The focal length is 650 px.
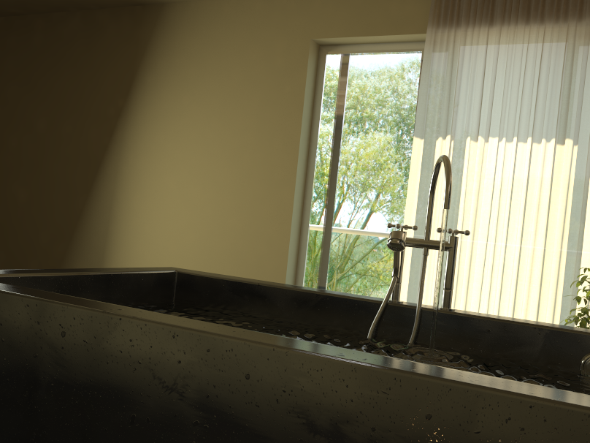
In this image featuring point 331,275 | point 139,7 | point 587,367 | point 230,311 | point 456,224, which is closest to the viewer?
point 587,367

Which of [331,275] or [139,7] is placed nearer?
[331,275]

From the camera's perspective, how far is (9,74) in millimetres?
6075

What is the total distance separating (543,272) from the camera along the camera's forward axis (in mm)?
3861

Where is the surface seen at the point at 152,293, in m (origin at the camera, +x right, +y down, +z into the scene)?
(-0.50, 0.25, 2.28)

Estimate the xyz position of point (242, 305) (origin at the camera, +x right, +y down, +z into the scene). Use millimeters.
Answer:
(-183, 295, 2258)

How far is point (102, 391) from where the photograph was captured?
127cm

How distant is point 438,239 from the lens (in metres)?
4.17

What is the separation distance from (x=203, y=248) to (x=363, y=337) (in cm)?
315

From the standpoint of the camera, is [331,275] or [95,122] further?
[95,122]

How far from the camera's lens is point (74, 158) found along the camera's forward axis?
222 inches

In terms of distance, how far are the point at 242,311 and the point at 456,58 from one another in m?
2.65

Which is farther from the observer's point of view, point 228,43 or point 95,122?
point 95,122

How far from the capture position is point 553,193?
3.86 meters

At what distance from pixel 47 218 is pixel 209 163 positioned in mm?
1778

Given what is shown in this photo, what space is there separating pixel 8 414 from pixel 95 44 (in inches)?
189

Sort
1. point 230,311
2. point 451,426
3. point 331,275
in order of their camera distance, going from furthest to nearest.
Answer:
1. point 331,275
2. point 230,311
3. point 451,426

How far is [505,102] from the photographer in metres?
4.02

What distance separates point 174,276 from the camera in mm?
2386

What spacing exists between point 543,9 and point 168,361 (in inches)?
142

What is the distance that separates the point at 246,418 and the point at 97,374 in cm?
35

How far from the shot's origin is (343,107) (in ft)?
15.5

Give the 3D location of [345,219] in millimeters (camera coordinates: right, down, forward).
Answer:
(365, -13, 4674)
